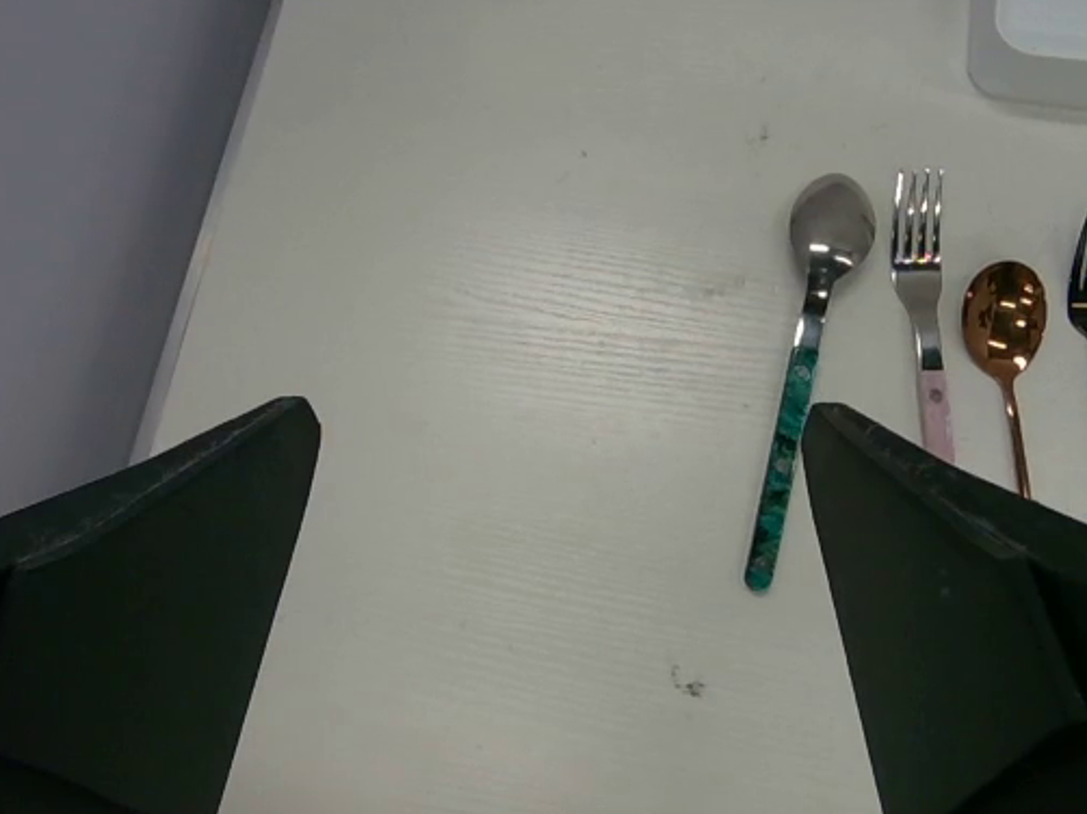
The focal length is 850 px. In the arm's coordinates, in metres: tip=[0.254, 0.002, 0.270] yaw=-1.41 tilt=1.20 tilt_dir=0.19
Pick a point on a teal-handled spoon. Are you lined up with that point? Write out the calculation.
Teal-handled spoon: at (834, 217)
Going straight down, the gripper lands at: (613, 530)
Offset right in the picture ≈ 0.111 m
Offset up in the picture ≈ 0.148 m
Picture right, in the arm's axes = (cos(yaw), sin(yaw)) = (cos(-1.41), sin(-1.41)) = (0.160, -0.987)
Picture up, in the arm's axes = (-sin(yaw), cos(yaw)) = (0.987, 0.160)
Move = offset right × picture right + offset up × picture up = 0.111 × (0.160, -0.987) + 0.148 × (0.987, 0.160) = (0.164, -0.086) m
Target = tip + move = (0.254, 0.002) + (0.164, -0.086) = (0.418, -0.084) m
Length of the move = √(0.164² + (-0.086)²) = 0.185 m
Lined up (within 0.02 m)? 0.185 ≥ 0.02, so no
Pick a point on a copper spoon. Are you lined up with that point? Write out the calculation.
Copper spoon: at (1007, 299)
Going straight down, the gripper lands at: (613, 530)
Offset right in the picture ≈ 0.183 m
Offset up in the picture ≈ 0.100 m
Picture right, in the arm's axes = (cos(yaw), sin(yaw)) = (cos(-1.41), sin(-1.41)) = (0.160, -0.987)
Picture up, in the arm's axes = (-sin(yaw), cos(yaw)) = (0.987, 0.160)
Move = offset right × picture right + offset up × picture up = 0.183 × (0.160, -0.987) + 0.100 × (0.987, 0.160) = (0.128, -0.165) m
Target = tip + move = (0.254, 0.002) + (0.128, -0.165) = (0.382, -0.163) m
Length of the move = √(0.128² + (-0.165)²) = 0.209 m
Lined up (within 0.02 m)? 0.209 ≥ 0.02, so no
